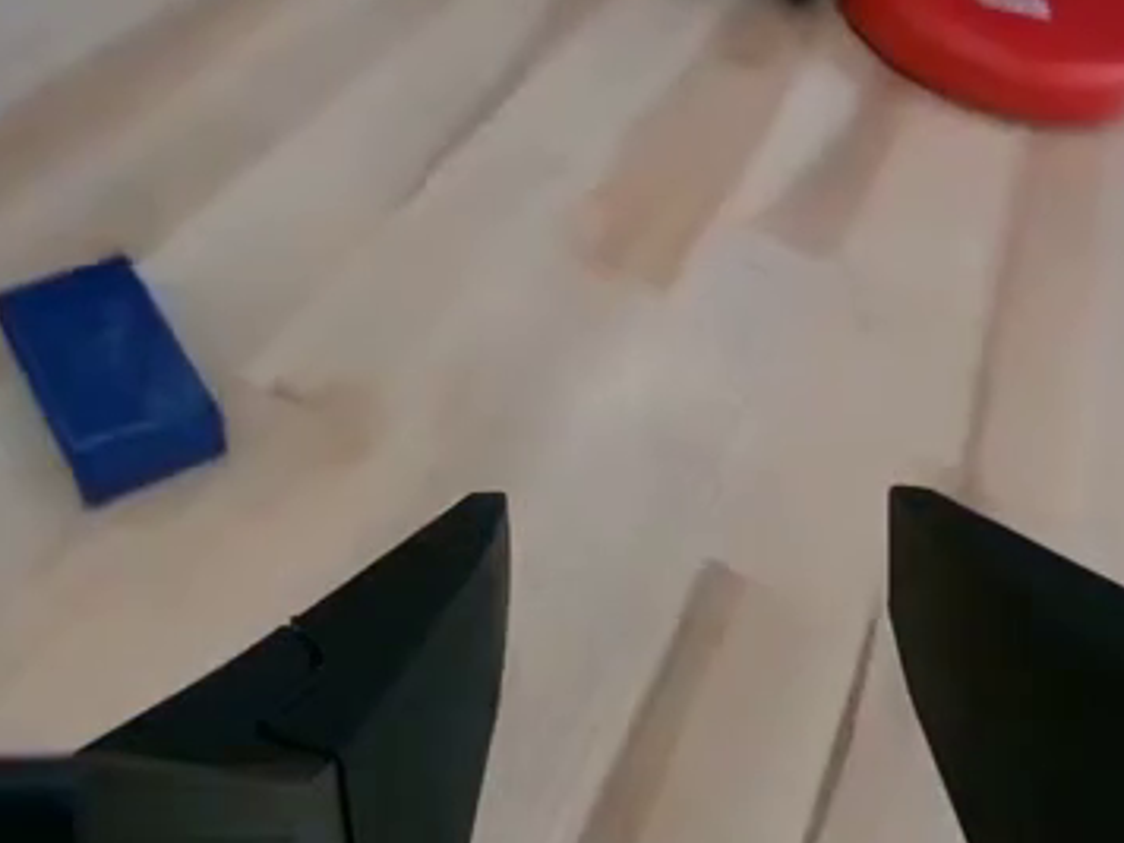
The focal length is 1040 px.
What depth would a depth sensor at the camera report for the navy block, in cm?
Roughly 24.2 cm.
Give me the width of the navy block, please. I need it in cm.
Roughly 3.4 cm.
